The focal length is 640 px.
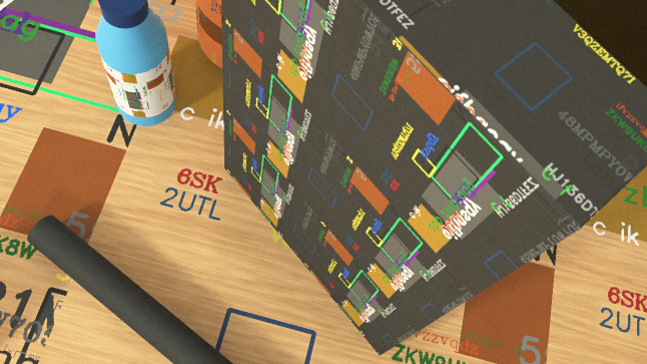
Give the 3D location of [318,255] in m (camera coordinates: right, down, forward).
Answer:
(-0.003, 0.051, 0.444)

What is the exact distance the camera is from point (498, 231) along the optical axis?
240mm

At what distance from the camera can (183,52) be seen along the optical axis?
1.799ft

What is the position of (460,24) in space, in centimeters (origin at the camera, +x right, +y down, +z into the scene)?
(4.8, -5.5, 22.5)

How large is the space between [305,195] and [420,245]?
107mm

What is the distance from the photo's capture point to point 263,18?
0.29 metres

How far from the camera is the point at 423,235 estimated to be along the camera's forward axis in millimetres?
294

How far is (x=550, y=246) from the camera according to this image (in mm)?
219

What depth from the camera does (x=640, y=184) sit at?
1.833 ft

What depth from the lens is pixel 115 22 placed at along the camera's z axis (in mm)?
406

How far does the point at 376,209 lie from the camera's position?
0.32 meters

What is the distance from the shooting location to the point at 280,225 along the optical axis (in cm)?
47.7

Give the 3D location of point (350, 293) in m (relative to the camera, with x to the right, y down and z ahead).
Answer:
(0.018, 0.076, 0.439)
